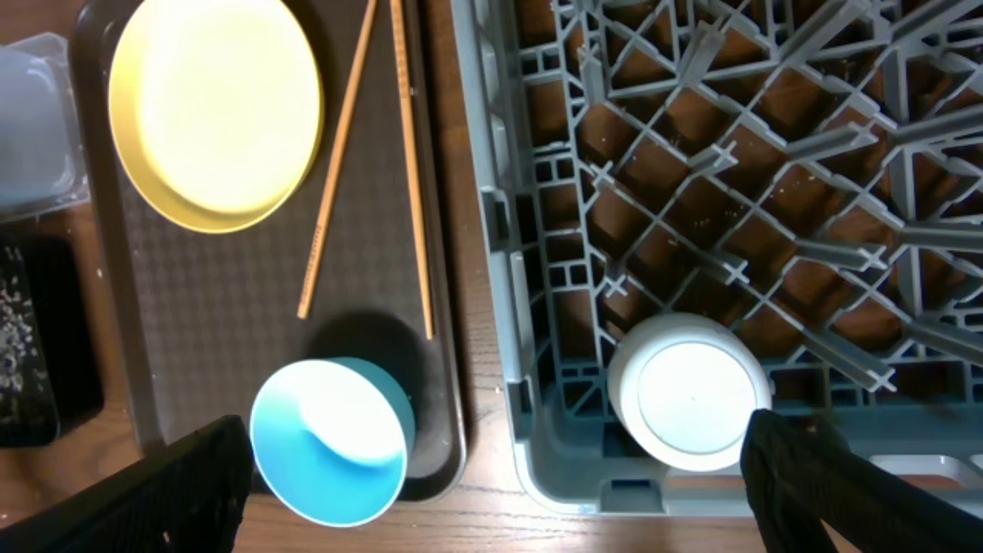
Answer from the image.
<question>If you stood beside the camera facing the same way as the lens, which side is the light blue bowl at (335, 473) on, left or right?</question>
<answer>left</answer>
<question>To slip past the white cup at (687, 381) without contact, should the gripper travel along the right or left part of the frame?</question>
<answer>left</answer>
<question>If this photo were flipped top-to-bottom, on which side would the yellow plate at (212, 77) appear, right or left?</question>
<answer>left</answer>
